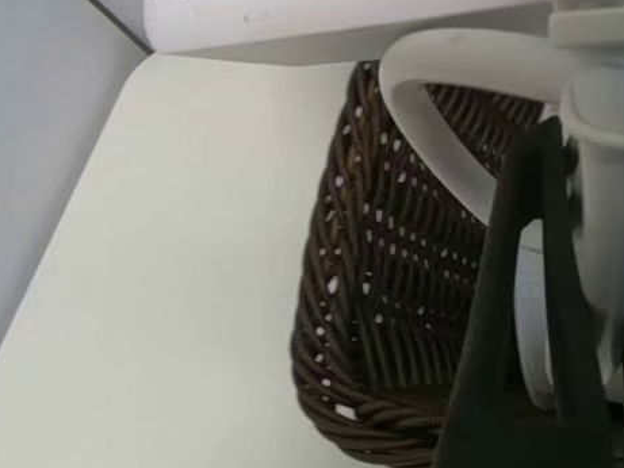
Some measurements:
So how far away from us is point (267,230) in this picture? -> around 41.2 centimetres
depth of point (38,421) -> around 42.3 centimetres
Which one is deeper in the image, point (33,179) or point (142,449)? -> point (33,179)
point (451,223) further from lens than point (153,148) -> no
